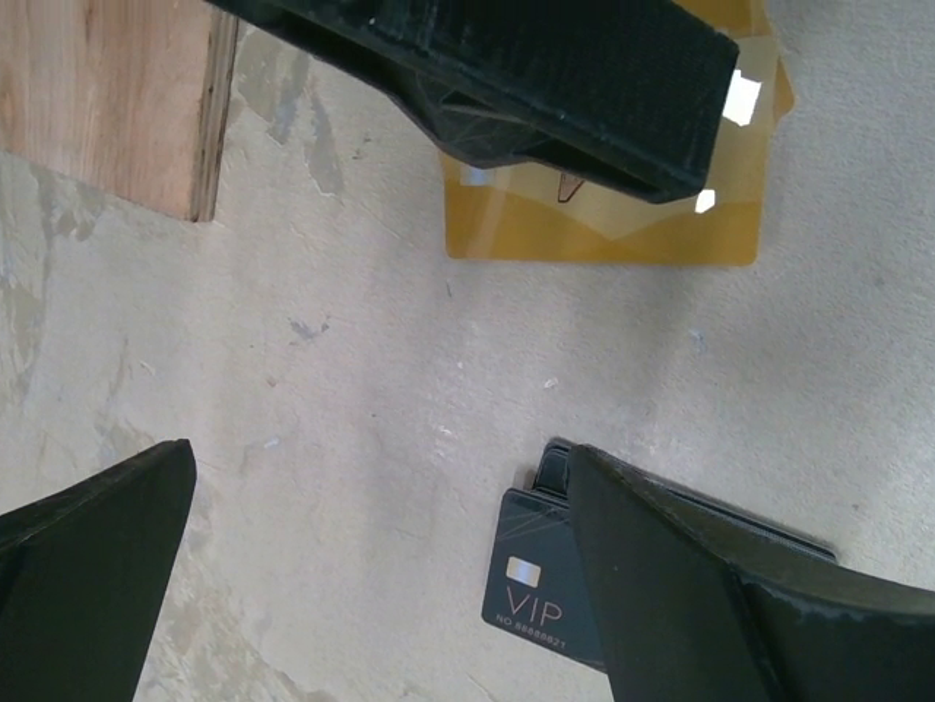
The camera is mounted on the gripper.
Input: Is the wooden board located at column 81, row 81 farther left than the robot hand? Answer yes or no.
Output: Yes.
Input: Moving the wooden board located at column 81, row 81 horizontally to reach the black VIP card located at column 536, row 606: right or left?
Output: right
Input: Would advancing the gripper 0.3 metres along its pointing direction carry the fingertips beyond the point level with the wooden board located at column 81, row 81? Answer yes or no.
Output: Yes.
